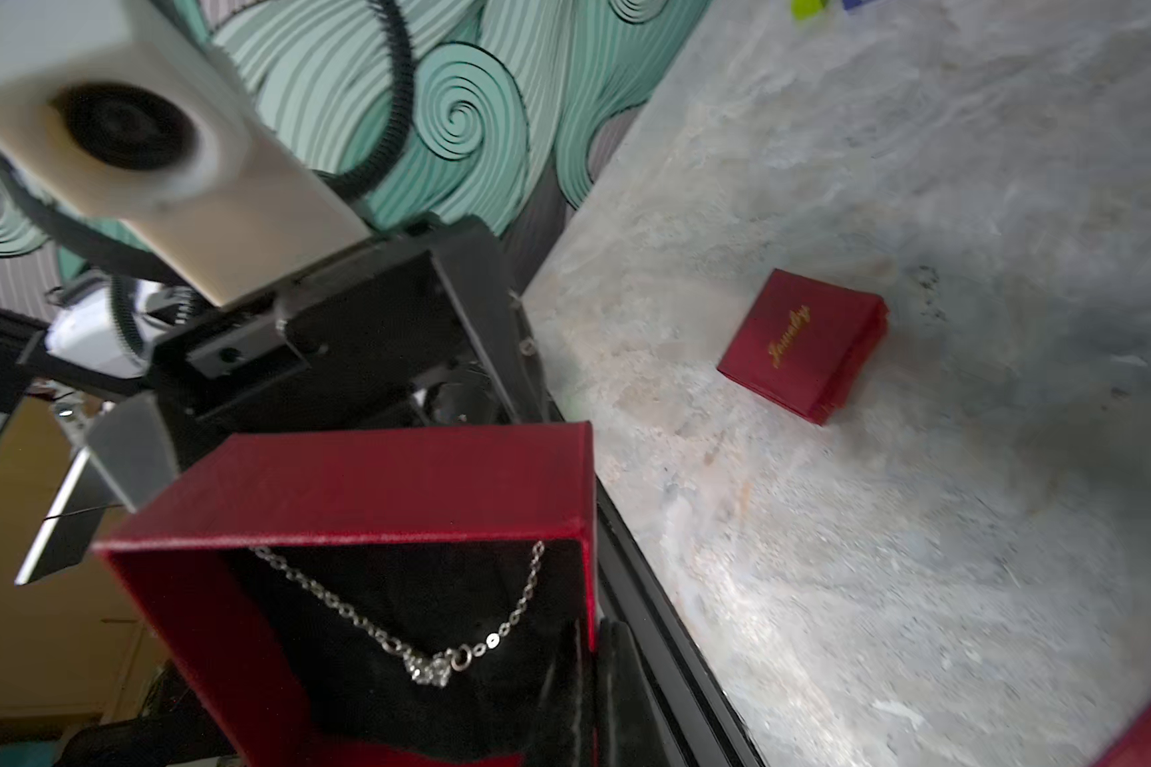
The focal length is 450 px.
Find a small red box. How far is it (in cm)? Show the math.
Pixel: (806, 338)
Opposite edges: (752, 307), (859, 369)
Span in the image = √((859 − 752)² + (369 − 307)²) = 124 px
Actual span ≈ 8.4 cm
Depth = focal length × actual span ÷ span in the image = 450 × 8.4 ÷ 124 = 30.5 cm
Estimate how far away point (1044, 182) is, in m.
0.274
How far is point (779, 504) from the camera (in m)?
0.318
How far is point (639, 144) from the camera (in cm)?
59.3
